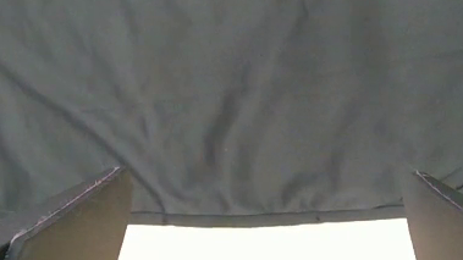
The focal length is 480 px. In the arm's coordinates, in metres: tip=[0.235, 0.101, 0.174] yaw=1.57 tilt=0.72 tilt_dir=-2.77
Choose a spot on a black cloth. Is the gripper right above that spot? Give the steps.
Black cloth: at (273, 22)
Where the gripper would land: (346, 99)
Gap right in the picture ≈ -0.048 m
Gap up in the picture ≈ 0.047 m
Picture right, in the arm's axes = (cos(yaw), sin(yaw)) = (cos(1.57), sin(1.57)) = (0.001, 1.000)
Picture up, in the arm's axes = (-sin(yaw), cos(yaw)) = (-1.000, 0.001)
Move = gap right * picture right + gap up * picture up = -0.048 * (0.001, 1.000) + 0.047 * (-1.000, 0.001) = (-0.047, -0.048) m
Goal = tip + move = (0.235, 0.101) + (-0.047, -0.048) = (0.188, 0.053) m
Length of the move = sqrt((-0.047)^2 + (-0.048)^2) = 0.067 m
Lined up (within 0.02 m)? 0.067 >= 0.02, so no
